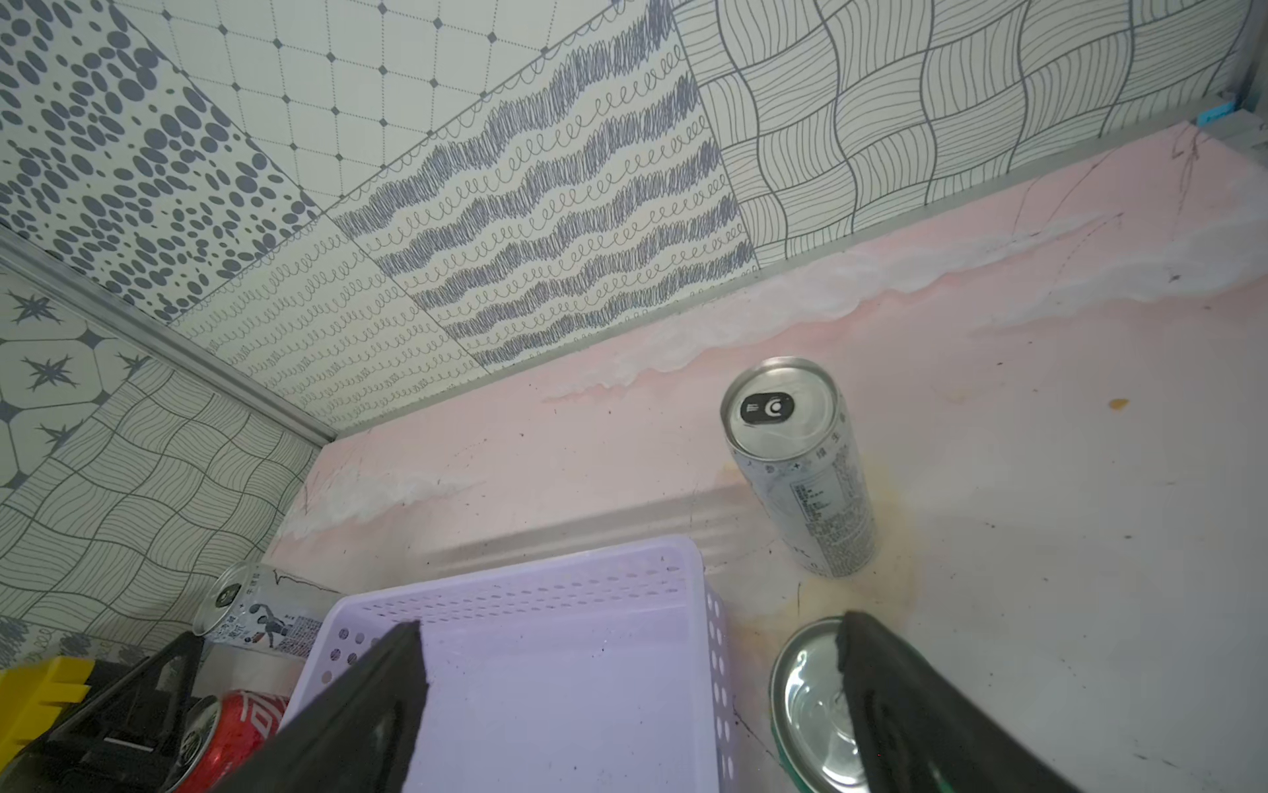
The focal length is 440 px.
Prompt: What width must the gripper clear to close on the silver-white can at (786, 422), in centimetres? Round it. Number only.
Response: 5

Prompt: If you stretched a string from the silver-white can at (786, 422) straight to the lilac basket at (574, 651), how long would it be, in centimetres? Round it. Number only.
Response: 25

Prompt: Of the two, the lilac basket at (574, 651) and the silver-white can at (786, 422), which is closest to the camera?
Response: silver-white can

